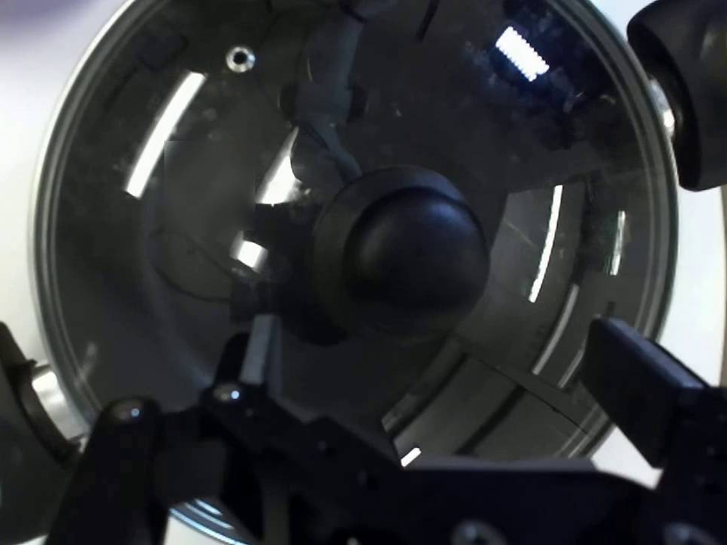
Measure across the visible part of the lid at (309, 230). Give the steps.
Real size ≈ 24.5 cm
Opposite edges: (36, 230), (674, 230)
Size in pixels = 674 − 36 = 638 px
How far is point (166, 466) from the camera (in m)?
0.109
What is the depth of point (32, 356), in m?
0.302
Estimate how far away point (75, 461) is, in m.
0.217
